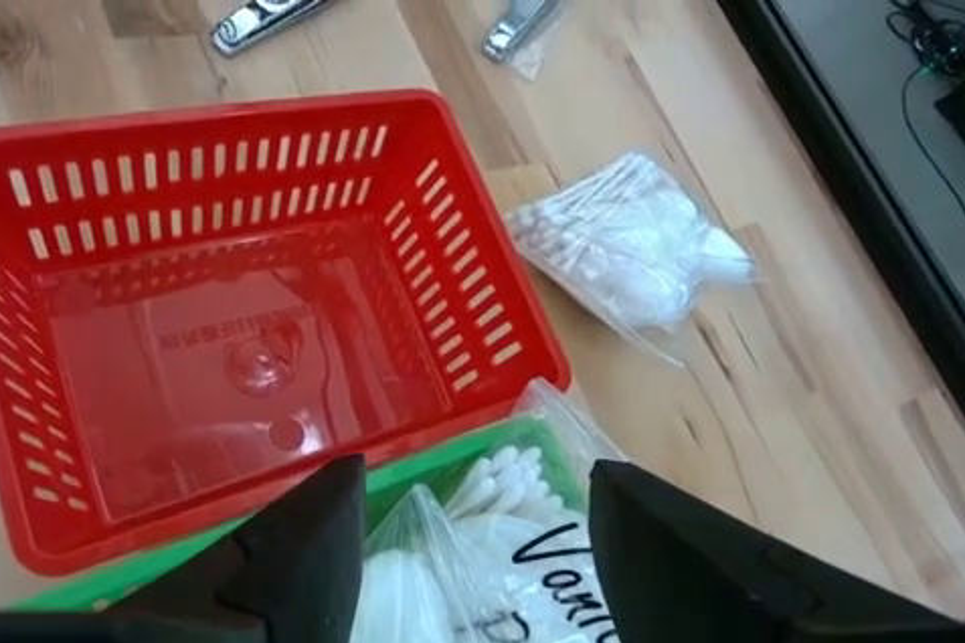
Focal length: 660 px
For the gripper to line up with the white sachet at (474, 587), what vertical move in the gripper frame is needed, in millimeters? Positive means up. -56
remaining fingertip advance to the white sachet at (474, 587), in millimeters? 42
